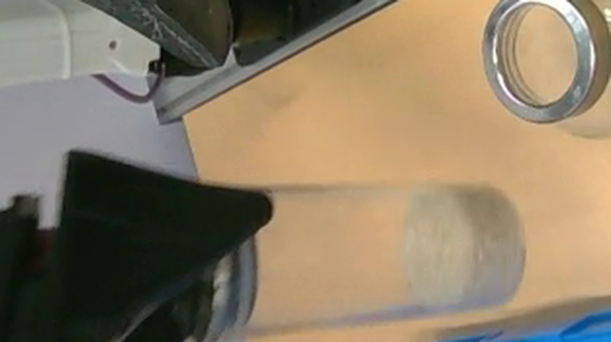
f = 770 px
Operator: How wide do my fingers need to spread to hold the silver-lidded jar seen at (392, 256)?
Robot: 6.2 centimeters.
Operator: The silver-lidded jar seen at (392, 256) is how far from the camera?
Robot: 33.5 centimeters.
